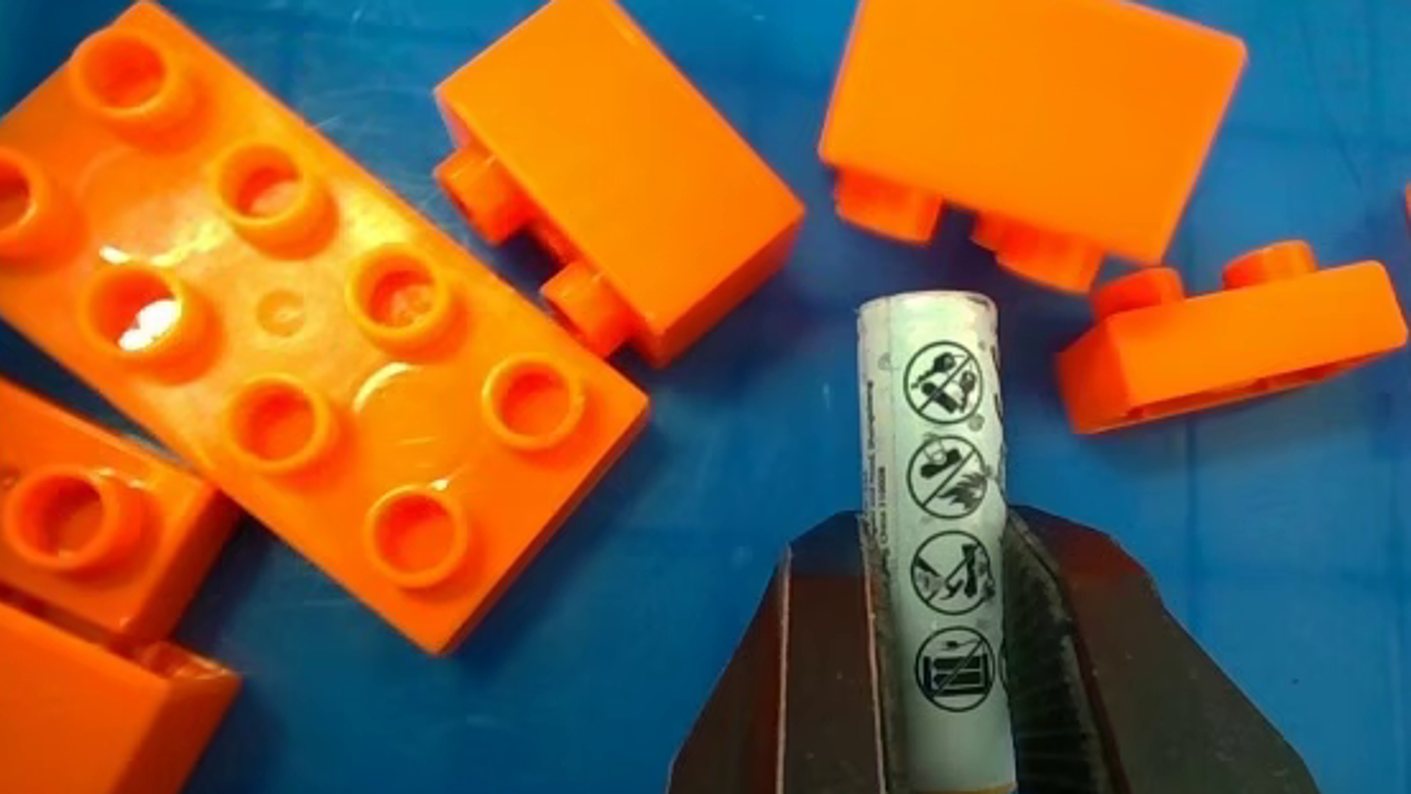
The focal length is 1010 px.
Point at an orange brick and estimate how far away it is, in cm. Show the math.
Pixel: (177, 238)
Edges: (177, 450), (384, 190)
Span in the image = √((384 − 177)² + (450 − 190)²) = 332 px
Physical span ≈ 3.0 cm
Distance from the camera = focal length × physical span / span in the image = 1010 × 3.0 / 332 = 9.1 cm
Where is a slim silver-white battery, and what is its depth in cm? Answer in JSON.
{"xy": [932, 399], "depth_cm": 9.8}
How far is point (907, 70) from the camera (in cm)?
9.4
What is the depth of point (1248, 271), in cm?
11.6
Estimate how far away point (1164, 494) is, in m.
0.117
